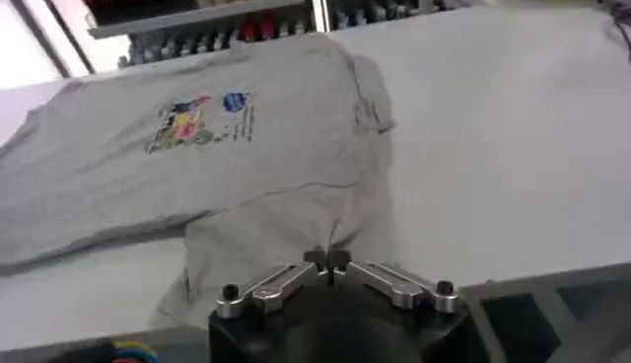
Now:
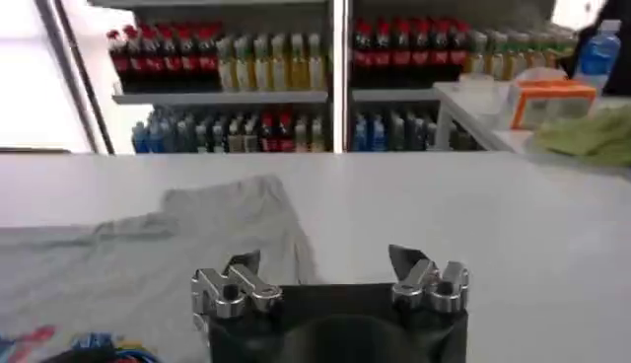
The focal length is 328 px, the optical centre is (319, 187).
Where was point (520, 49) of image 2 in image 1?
out of view
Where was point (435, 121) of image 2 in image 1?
[416, 7]
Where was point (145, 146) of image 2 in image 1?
hidden
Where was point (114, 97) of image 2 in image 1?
[90, 31]
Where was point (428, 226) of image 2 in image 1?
[416, 70]
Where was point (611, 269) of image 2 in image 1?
[564, 72]
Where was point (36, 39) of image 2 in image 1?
out of view
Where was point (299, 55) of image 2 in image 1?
out of view
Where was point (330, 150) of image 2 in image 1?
hidden
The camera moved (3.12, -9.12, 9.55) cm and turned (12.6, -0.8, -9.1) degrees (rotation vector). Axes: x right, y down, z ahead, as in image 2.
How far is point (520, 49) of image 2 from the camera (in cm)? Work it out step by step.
Match in image 1: out of view, so can't triangulate
Estimated depth ~ 120.1 cm
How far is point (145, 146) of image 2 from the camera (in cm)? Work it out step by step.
Match in image 1: hidden, so can't triangulate
Estimated depth ~ 144.6 cm
